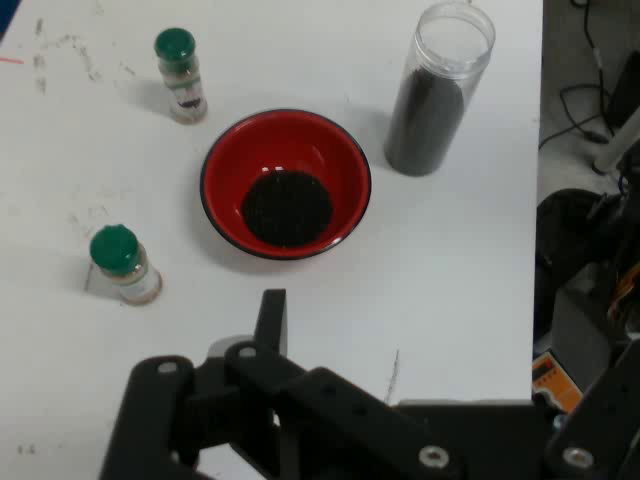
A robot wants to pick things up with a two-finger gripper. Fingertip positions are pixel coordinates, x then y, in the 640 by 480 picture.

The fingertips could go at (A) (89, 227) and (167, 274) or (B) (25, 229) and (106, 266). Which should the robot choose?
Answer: A

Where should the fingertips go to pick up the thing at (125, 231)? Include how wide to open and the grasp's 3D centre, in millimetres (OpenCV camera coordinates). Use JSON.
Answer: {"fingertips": [[90, 279], [153, 239]], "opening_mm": 58, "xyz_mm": [-161, 16, 494]}

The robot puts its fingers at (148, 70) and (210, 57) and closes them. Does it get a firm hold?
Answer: Yes

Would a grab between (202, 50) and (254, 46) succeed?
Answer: No

